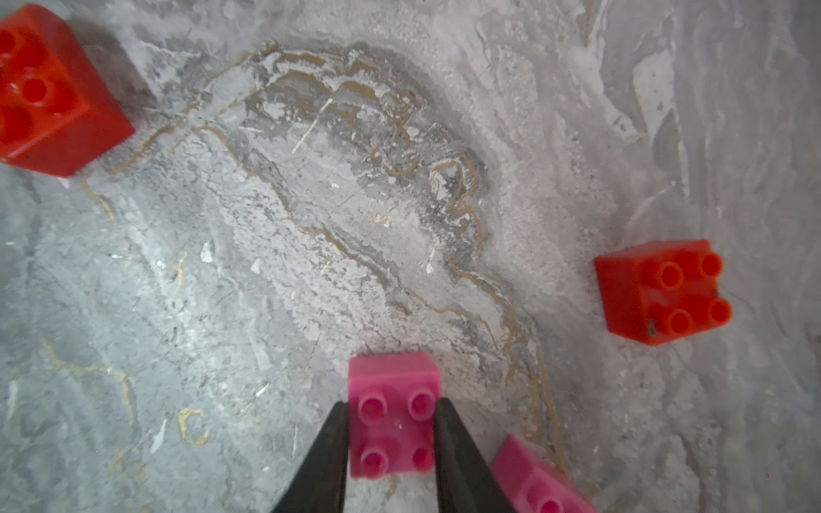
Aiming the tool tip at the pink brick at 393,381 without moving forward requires 0.0 in to the left and 0.5 in up.
